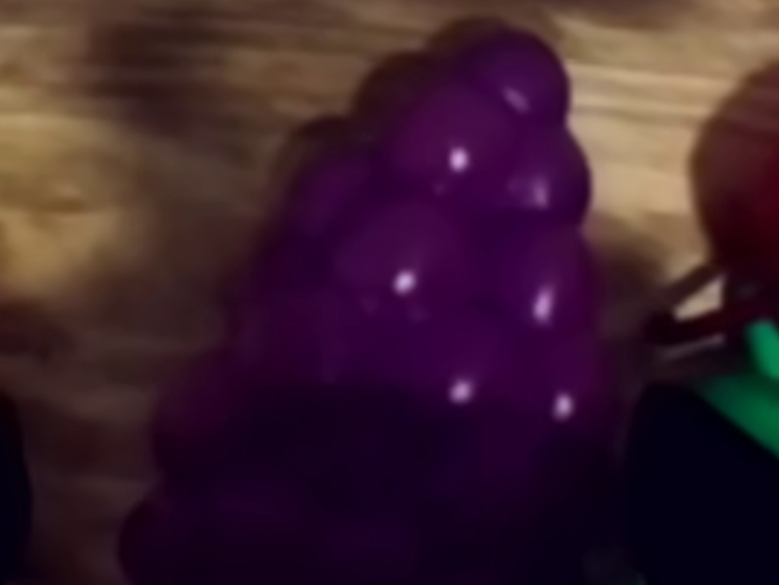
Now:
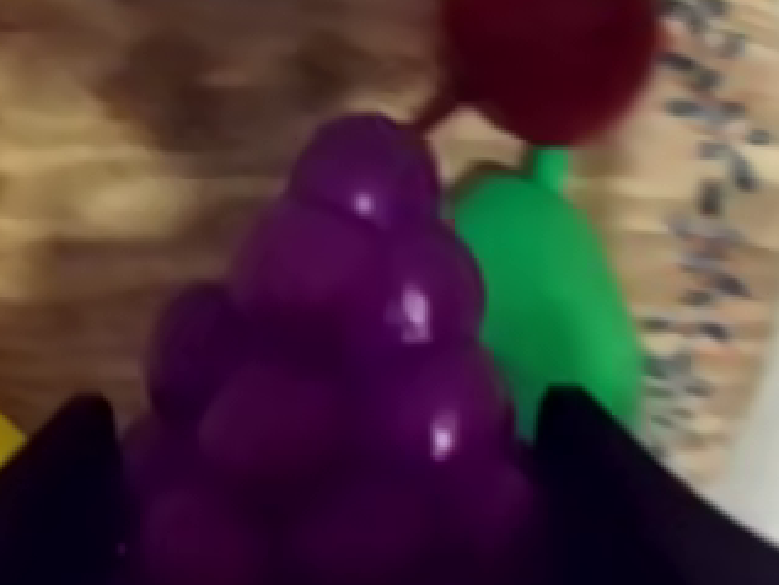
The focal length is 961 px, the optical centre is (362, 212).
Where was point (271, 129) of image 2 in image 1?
hidden
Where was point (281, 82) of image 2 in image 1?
hidden
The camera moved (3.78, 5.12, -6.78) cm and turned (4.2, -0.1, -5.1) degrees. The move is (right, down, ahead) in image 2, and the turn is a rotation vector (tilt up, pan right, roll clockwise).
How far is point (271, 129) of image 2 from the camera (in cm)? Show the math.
In image 1: hidden, so can't triangulate
Depth by eye ≈ 21.9 cm
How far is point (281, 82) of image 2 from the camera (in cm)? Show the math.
In image 1: hidden, so can't triangulate
Depth by eye ≈ 21.8 cm
